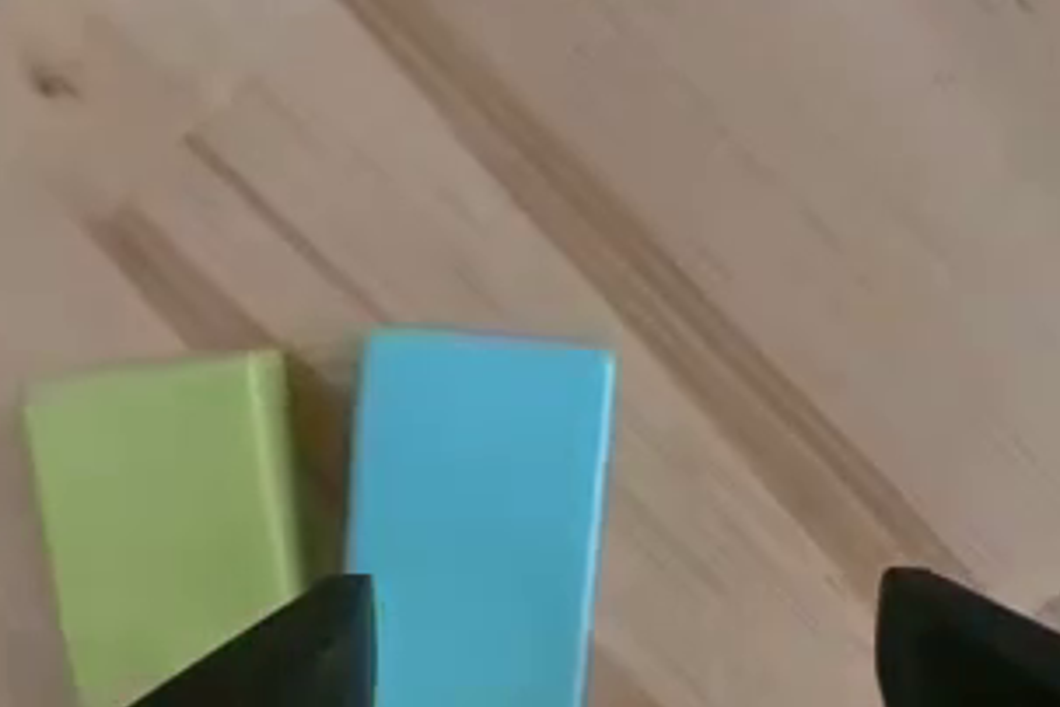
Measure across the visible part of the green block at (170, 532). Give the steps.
Real size: about 3.2 cm
Edges: (45, 552), (308, 512)
Size in the image = sqrt((308 - 45)^2 + (552 - 512)^2) = 266 px
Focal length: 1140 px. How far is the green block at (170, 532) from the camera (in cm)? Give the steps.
Distance from the camera = focal length * real size / size in the image = 1140 * 3.2 / 266 = 13.7 cm
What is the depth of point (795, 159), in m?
0.14
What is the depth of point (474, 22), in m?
0.14
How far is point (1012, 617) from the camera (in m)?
0.09
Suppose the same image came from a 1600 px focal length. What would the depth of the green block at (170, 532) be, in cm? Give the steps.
Distance from the camera = focal length * real size / size in the image = 1600 * 3.2 / 266 = 19.2 cm
